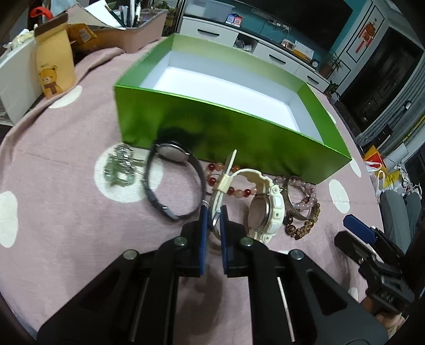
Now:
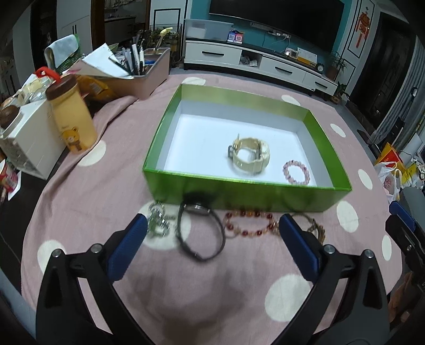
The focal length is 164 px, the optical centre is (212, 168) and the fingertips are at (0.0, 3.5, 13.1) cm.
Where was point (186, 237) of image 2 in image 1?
[155, 188]
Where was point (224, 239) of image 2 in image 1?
[204, 195]
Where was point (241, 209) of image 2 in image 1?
[226, 161]
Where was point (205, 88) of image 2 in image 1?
[200, 40]
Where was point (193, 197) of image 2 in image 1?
[170, 135]
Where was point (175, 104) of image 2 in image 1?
[164, 49]
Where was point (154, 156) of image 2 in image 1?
[132, 80]
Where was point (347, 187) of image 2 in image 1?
[345, 154]
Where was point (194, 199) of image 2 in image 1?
[170, 138]
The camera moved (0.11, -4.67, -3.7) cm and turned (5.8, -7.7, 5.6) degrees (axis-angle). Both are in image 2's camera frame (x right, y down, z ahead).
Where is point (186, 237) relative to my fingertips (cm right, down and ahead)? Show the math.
Match in image 1: (155, 188)
Lens distortion: too large to triangulate
Depth ≈ 18.4 cm
Right of the camera ≈ -3.1 cm
Down from the camera ≈ 8.4 cm
Offset = (right, down, depth) − fingertips = (-3.1, 8.4, 18.4) − (0.0, 3.5, 13.1) = (-3.1, 4.9, 5.3) cm
Between the fingers? no
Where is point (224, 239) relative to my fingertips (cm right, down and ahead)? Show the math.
Match in image 1: (204, 195)
Lens distortion: too large to triangulate
Depth ≈ 17.9 cm
Right of the camera ≈ 1.4 cm
Down from the camera ≈ 8.4 cm
Offset = (right, down, depth) − fingertips = (1.4, 8.4, 17.9) − (0.0, 3.5, 13.1) = (1.4, 4.9, 4.8) cm
Between the fingers? no
